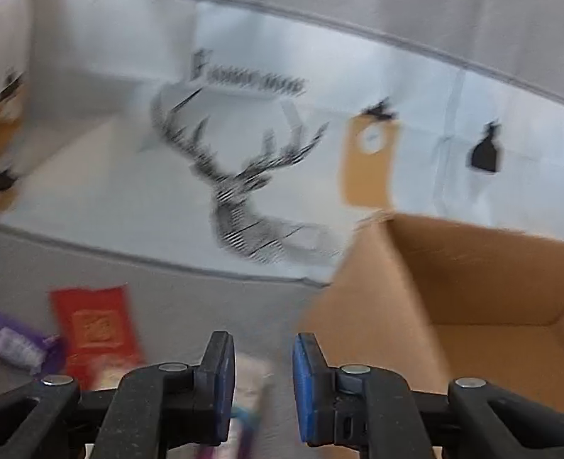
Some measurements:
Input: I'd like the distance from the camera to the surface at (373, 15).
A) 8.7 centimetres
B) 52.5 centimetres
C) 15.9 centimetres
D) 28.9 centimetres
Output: B
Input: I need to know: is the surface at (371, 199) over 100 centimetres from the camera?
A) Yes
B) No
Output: B
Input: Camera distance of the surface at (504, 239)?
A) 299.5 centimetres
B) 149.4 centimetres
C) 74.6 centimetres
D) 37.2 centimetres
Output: D
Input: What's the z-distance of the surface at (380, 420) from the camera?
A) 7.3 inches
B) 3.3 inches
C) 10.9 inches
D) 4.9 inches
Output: B
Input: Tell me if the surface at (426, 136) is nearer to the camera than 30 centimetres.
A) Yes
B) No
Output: B
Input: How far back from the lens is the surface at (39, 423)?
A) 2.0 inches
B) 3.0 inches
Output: B
